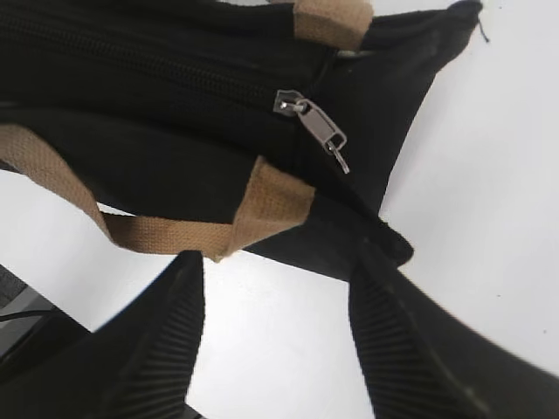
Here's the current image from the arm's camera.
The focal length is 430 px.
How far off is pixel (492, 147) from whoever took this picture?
Approximately 32.7 centimetres
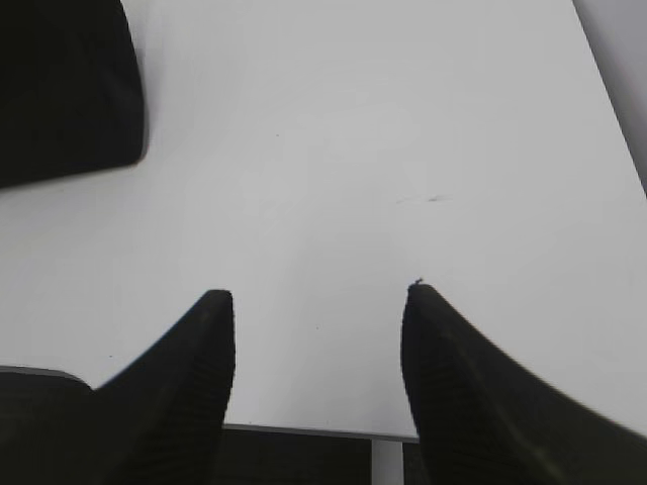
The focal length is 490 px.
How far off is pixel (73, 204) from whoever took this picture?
Approximately 39.0 centimetres
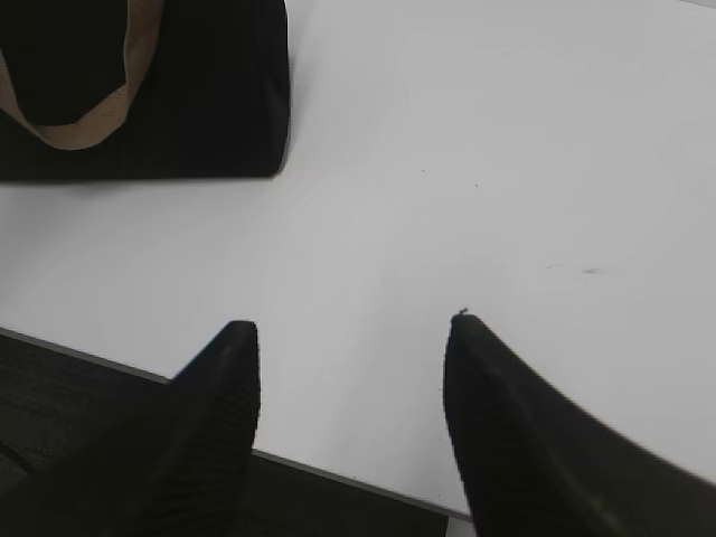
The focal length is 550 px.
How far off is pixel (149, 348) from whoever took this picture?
Approximately 35.6 centimetres
